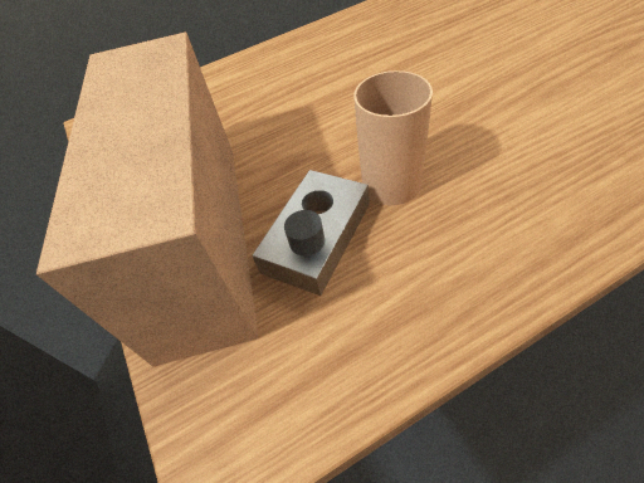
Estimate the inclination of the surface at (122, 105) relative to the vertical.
90°
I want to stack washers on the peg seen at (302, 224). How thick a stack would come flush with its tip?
2.3 centimeters
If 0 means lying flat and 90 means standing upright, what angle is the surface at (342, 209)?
0°
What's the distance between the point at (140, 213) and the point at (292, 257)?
14.0 centimeters
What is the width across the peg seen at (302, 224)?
3.2 centimeters
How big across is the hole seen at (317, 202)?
3.0 centimeters
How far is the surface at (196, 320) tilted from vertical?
0°
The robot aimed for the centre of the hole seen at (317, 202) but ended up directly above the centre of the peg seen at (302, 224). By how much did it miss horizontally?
4.6 centimeters
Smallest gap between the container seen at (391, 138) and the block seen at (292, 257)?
0.6 centimeters
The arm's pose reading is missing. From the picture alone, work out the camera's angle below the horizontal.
53°
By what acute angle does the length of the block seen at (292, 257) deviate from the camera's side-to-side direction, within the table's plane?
64°
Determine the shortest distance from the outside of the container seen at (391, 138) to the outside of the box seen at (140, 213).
12.7 centimeters
